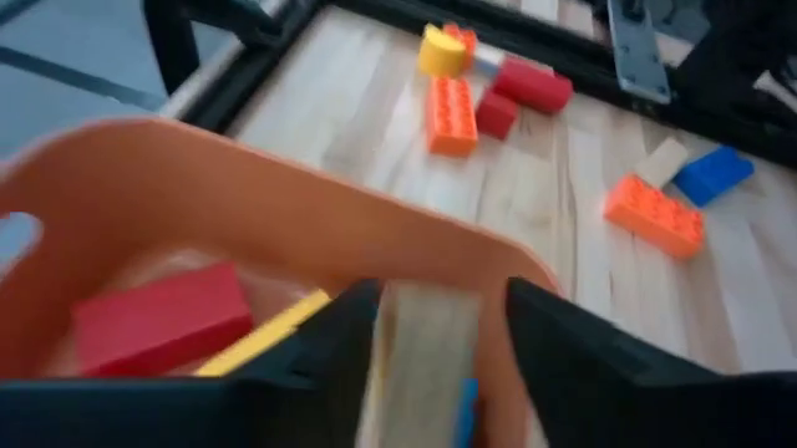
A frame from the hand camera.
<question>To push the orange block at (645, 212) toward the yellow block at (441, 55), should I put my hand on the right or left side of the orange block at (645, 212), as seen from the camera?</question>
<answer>Right</answer>
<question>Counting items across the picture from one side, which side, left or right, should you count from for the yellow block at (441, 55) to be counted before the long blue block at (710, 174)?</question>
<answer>Left</answer>
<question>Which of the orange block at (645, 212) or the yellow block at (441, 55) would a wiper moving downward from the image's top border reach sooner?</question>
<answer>The yellow block</answer>
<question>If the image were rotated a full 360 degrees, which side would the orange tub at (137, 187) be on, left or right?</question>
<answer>Left</answer>
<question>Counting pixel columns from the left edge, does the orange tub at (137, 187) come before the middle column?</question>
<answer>Yes</answer>
